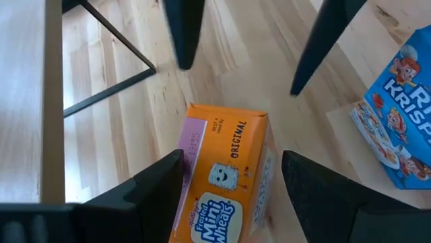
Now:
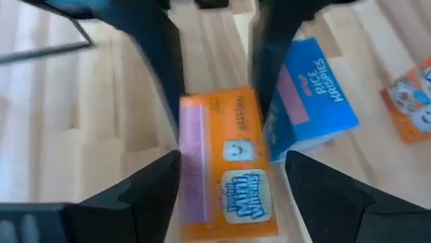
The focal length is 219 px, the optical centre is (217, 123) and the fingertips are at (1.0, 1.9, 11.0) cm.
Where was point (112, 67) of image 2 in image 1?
[180, 90]
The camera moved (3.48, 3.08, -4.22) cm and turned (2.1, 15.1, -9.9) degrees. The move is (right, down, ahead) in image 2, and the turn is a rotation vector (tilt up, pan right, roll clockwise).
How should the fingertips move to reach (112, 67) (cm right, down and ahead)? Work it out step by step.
Match in image 1: (180, 90)
Lens distortion: small
Corrected for the turn = (180, 90) rotated by (-2.1, -15.1, 9.9) degrees = (123, 84)
Disparity in y = 84 - 67 = 17 px
Pixels from centre = 84 - 123 = -39 px
Depth = (focal length * move down - pixels from centre * move ahead) / disparity = (219 * 3.08 - (-39) * (-4.22)) / 17 = (674.52 - 164.58) / 17 = 509.94 / 17 = 30.0 cm
Right of the camera = (x - centre x) * depth / focal length = (112 - 217) * 30.0 / 219 = -14.4 cm
Down from the camera = (y - centre y) * depth / focal length = (67 - 123) * 30.0 / 219 = -7.7 cm
Offset = (right, down, depth) - fingertips = (-14.4, -7.7, 30.0) - (1.0, 1.9, 11.0) = (-15.4, -9.6, 19.0) cm
Between the fingers? no
